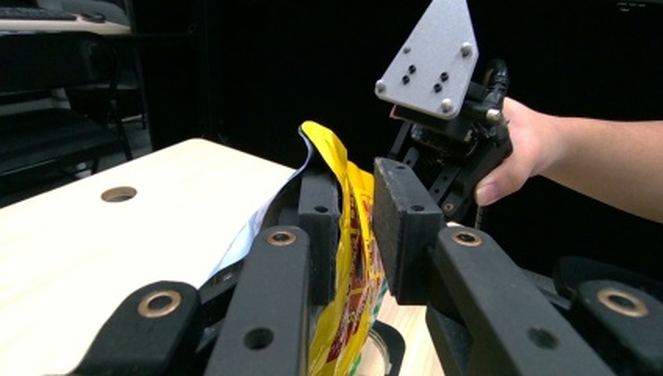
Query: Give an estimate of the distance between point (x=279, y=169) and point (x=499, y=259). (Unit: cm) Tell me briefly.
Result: Roughly 61.3 centimetres.
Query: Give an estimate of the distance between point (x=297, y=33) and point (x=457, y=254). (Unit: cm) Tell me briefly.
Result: Roughly 121.8 centimetres.
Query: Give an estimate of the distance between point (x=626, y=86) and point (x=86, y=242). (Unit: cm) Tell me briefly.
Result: Roughly 116.1 centimetres.
